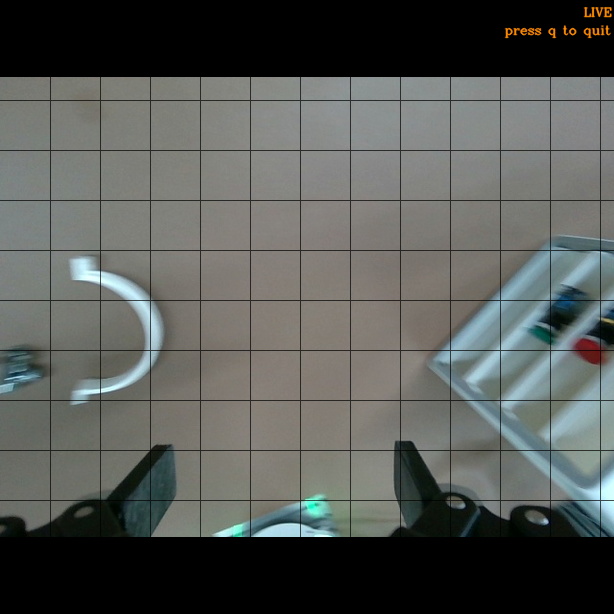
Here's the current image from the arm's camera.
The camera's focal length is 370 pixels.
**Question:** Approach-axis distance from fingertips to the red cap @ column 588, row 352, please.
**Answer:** 268 millimeters.

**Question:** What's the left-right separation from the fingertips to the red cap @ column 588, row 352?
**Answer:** Right 336 millimeters.

